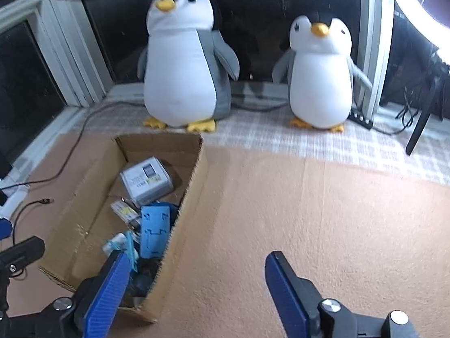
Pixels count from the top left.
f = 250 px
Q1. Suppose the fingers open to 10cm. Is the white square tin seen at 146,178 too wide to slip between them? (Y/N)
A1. N

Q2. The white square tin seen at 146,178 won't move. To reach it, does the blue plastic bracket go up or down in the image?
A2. up

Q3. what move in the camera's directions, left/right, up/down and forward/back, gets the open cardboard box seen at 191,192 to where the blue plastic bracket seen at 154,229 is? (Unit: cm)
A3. left 4.7cm; down 4.7cm; back 0.4cm

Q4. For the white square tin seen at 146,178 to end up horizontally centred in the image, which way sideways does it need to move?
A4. right

